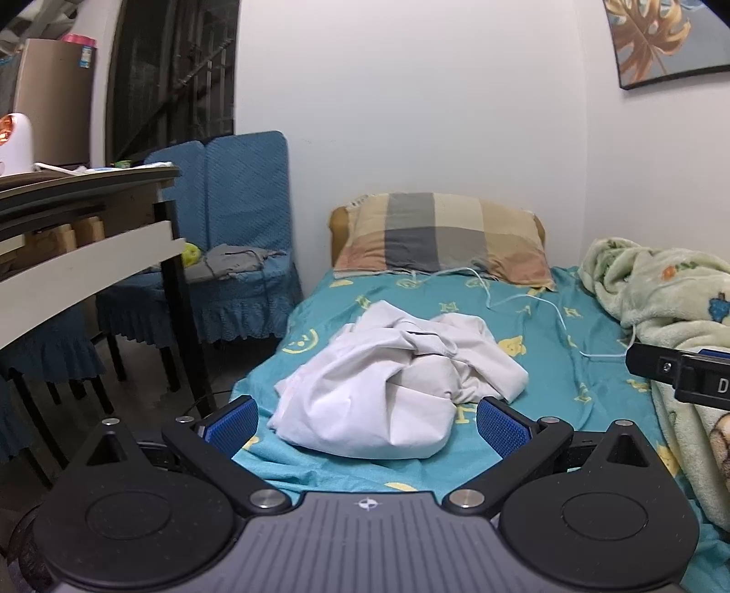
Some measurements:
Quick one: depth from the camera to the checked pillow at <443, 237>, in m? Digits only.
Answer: 1.103
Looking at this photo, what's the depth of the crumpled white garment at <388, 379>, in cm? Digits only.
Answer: 39.8
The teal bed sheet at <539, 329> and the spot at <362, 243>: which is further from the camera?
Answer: spot at <362, 243>
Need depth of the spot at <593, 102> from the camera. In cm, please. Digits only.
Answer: 102.6
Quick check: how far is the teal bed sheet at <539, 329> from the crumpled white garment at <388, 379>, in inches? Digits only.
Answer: 18.9
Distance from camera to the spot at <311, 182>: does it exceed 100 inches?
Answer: no
